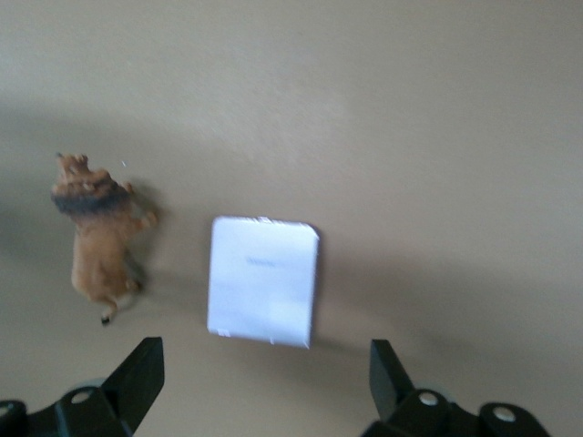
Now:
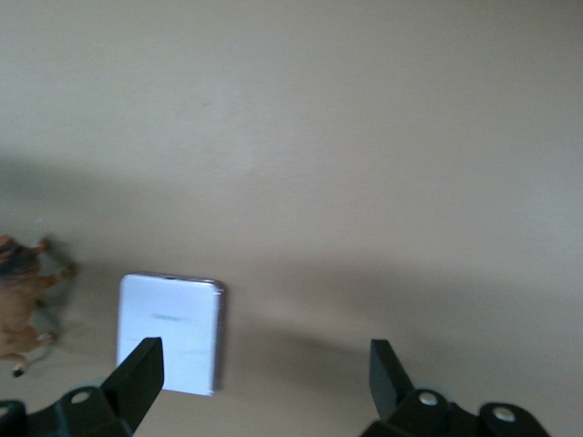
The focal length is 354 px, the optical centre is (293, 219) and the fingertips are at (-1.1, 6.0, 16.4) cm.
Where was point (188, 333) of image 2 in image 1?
[284, 280]
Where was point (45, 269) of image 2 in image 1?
[134, 212]
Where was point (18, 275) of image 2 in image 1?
[115, 212]
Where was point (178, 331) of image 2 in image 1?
[273, 278]
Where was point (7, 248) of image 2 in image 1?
[106, 182]
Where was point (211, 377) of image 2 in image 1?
[309, 328]
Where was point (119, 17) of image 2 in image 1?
out of view
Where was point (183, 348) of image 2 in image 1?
[279, 296]
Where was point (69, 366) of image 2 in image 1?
[156, 316]
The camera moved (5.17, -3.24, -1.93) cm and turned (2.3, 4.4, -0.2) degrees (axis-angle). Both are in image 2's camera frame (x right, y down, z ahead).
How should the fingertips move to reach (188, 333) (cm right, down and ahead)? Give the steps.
Match in image 1: (284, 280)
Lens distortion: small
With the camera's turn undone = (284, 280) rotated by (-2.3, -4.4, 0.2) degrees = (256, 295)
Disparity in x = 256 - 188 = 68 px
Pixels from centre = 256 - 293 = -37 px
Depth = (focal length × move right - pixels from centre × move ahead) / disparity = (354 × 5.17 - (-37) × (-1.93)) / 68 = (1830.18 - 71.41) / 68 = 1758.77 / 68 = 25.9 cm
Right of the camera = (x - centre x) × depth / focal length = (188 - 293) × 25.9 / 354 = -7.7 cm
Down from the camera = (y - centre y) × depth / focal length = (333 - 219) × 25.9 / 354 = 8.3 cm
Offset = (right, down, depth) - fingertips = (-7.7, 8.3, 25.9) - (-1.1, 6.0, 16.4) = (-6.6, 2.3, 9.5) cm
Between the fingers? no
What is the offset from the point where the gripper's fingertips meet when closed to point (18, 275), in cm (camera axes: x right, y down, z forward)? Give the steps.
Match in image 1: (115, 212)
Lens distortion: small
With the camera's turn undone = (115, 212) rotated by (-2.3, -4.4, 0.2) degrees = (80, 226)
Disparity in x = 80 - 18 = 62 px
Pixels from centre = 80 - 293 = -213 px
Depth = (focal length × move right - pixels from centre × move ahead) / disparity = (354 × 5.17 - (-213) × (-1.93)) / 62 = (1830.18 - 411.09) / 62 = 1419.09 / 62 = 22.9 cm
Right of the camera ≈ -18.1 cm
Down from the camera ≈ 3.6 cm
Offset = (right, down, depth) - fingertips = (-18.1, 3.6, 22.9) - (-1.1, 6.0, 16.4) = (-17.0, -2.4, 6.5) cm
Between the fingers? no
